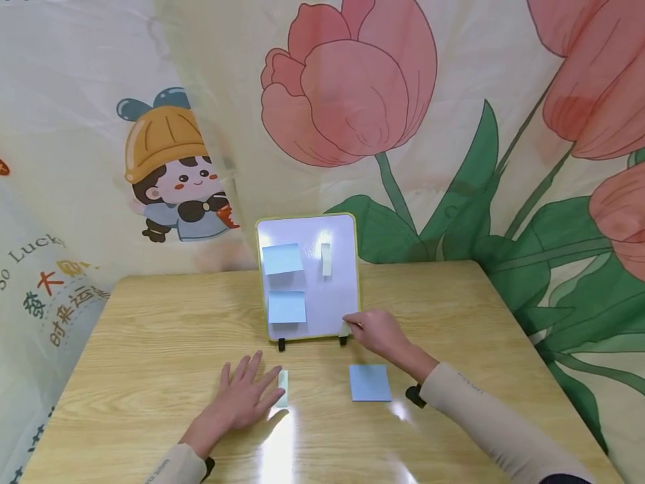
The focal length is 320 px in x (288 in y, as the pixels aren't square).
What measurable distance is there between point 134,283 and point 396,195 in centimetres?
70.0

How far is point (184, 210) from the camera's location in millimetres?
691

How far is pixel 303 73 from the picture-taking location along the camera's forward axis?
18.51 inches

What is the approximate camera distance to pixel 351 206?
73.0 centimetres

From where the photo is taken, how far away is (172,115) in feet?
1.799

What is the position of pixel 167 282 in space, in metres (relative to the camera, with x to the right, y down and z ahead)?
(-0.406, 0.120, 0.814)

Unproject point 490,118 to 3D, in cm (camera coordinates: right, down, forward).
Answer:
(28.8, -23.6, 55.8)

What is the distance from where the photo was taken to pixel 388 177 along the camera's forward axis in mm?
659

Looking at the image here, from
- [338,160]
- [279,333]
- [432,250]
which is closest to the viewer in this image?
[338,160]

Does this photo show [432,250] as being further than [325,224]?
Yes

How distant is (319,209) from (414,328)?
1.260 feet

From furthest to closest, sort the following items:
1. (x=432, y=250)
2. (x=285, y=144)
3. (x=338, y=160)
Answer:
(x=432, y=250)
(x=338, y=160)
(x=285, y=144)

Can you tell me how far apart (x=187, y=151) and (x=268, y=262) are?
0.290m

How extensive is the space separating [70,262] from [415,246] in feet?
2.861

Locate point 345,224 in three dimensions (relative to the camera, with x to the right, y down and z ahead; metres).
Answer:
(0.048, -0.041, 0.662)

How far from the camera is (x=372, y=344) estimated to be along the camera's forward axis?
534 mm

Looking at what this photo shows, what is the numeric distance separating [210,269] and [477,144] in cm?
70.4

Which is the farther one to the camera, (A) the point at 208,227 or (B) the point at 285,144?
(A) the point at 208,227

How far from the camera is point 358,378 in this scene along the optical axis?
652mm

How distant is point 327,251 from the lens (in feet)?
2.166

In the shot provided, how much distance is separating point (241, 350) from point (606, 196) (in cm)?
77.8

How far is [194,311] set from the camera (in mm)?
768
